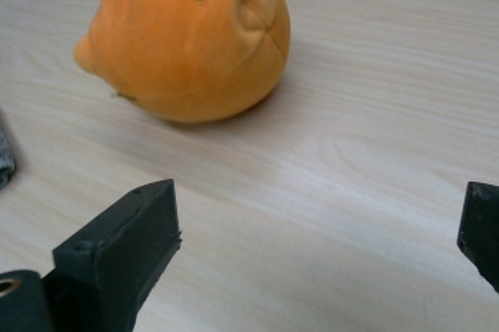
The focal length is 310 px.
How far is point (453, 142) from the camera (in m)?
0.218
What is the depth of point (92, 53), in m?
0.193
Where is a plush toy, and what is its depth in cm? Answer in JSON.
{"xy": [190, 55], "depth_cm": 17.8}
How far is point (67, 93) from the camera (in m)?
0.283
